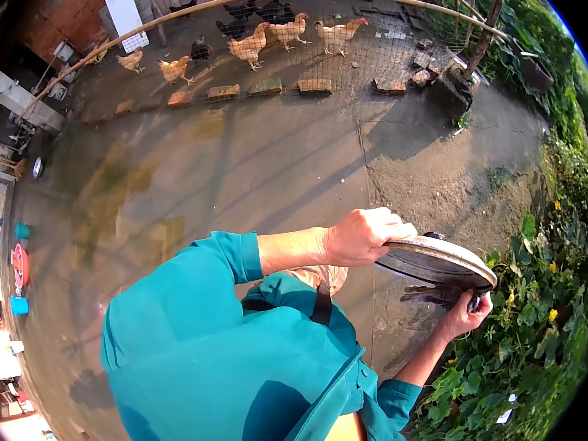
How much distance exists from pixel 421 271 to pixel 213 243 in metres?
0.41

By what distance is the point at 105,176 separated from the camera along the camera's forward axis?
56.91 inches

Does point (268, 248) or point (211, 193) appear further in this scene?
point (211, 193)

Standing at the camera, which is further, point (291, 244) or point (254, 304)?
point (254, 304)

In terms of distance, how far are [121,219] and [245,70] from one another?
150.7cm

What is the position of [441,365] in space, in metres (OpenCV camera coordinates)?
(0.969, 0.919, 0.994)

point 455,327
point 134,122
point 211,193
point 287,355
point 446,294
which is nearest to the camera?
point 287,355

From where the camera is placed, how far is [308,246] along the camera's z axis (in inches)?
11.81

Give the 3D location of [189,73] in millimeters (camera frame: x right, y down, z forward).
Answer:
(-894, -1305, 1522)

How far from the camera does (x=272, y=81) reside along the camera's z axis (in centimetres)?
137.3

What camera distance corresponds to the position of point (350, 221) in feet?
0.97

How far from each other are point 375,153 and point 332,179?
325mm

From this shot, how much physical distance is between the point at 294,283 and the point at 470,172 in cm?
151.9

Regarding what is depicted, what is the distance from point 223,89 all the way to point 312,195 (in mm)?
1031

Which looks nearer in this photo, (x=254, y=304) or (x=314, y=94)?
(x=254, y=304)

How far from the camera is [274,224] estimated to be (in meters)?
1.26

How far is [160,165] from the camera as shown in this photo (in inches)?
56.19

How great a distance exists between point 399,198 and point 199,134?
1384 mm

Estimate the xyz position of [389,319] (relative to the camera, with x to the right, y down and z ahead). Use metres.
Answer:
(0.554, 0.561, 1.128)

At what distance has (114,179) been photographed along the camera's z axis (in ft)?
4.74

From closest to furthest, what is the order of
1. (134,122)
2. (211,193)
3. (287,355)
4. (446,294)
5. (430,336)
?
(287,355) < (430,336) < (446,294) < (211,193) < (134,122)

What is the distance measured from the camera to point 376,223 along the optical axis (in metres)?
0.27

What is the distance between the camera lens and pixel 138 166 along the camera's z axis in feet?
4.68
